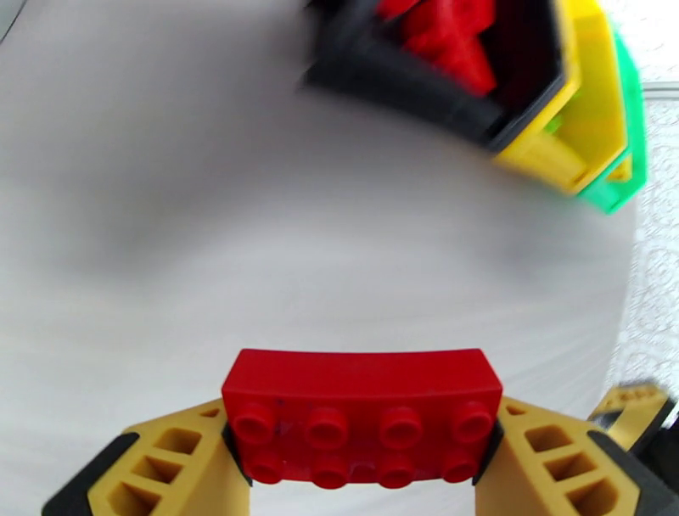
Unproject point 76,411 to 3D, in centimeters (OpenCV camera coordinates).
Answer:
(-12.4, 7.2, 10.9)

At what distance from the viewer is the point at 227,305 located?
148mm

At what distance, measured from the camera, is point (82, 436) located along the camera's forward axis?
0.110 m

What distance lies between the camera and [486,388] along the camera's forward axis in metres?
0.069

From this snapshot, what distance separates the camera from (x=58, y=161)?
100mm

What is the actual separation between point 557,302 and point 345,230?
0.273 m

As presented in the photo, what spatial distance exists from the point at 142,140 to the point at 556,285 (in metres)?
0.363

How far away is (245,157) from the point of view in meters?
0.146

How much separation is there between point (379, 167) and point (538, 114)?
0.306 ft

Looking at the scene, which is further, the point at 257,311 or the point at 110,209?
the point at 257,311

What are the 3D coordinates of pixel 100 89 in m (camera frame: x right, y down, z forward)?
(-0.102, -0.066, 0.105)

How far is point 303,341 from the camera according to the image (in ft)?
0.560

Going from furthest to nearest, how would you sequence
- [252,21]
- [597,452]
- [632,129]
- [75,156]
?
[632,129]
[252,21]
[75,156]
[597,452]

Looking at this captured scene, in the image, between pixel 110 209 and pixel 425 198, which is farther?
pixel 425 198

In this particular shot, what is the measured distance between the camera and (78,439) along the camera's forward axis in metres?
0.108

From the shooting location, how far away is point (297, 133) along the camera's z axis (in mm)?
157

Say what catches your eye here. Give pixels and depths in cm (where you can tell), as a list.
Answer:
- green bin [629,162]
- held brick [362,407]: 6.9 cm
- yellow bin [586,93]: 22.7 cm

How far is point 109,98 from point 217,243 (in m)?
0.081
